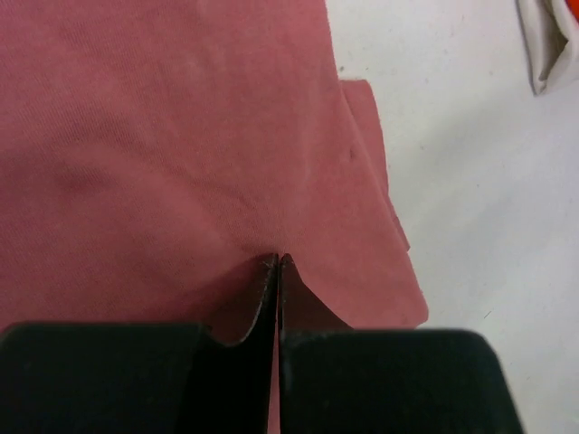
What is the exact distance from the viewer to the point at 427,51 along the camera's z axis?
0.695 ft

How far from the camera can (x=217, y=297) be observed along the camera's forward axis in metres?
0.135

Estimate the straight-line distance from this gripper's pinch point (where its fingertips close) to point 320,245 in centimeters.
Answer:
2.5

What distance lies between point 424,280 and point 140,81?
19.5 centimetres

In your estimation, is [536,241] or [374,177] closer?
[374,177]

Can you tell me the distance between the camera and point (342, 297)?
0.547 feet

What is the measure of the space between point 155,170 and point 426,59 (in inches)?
6.96

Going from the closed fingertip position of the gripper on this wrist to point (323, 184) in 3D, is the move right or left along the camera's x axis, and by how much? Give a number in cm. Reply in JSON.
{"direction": "right", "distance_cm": 2.1}

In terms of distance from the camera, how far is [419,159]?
21.6 cm

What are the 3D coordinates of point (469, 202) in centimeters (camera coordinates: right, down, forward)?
(12.2, -1.2, 24.5)

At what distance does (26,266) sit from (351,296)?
12.7 cm

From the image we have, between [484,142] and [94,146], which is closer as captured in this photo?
[94,146]

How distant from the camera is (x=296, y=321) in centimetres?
8.2

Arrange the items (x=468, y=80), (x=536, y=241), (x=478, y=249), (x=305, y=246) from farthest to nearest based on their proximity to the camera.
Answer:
(x=536, y=241) > (x=478, y=249) > (x=468, y=80) > (x=305, y=246)

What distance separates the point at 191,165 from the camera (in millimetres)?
127

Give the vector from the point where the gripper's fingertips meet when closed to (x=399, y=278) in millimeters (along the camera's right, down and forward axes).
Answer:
(62, 6, 32)

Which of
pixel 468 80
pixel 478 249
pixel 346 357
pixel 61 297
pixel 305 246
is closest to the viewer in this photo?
pixel 346 357

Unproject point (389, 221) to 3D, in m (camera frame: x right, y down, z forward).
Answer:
(0.047, 0.001, 0.177)

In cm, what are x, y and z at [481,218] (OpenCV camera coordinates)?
(13.5, -0.1, 25.4)

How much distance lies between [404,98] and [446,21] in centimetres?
6.3

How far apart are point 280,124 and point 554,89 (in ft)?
0.846

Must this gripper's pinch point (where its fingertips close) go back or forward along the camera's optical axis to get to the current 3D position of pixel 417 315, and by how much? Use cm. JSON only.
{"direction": "forward", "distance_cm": 4.2}

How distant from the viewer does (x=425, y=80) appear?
0.213m

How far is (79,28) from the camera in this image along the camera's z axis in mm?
108

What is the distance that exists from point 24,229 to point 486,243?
0.272 metres

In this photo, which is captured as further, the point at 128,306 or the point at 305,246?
the point at 305,246

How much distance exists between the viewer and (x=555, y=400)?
341 millimetres
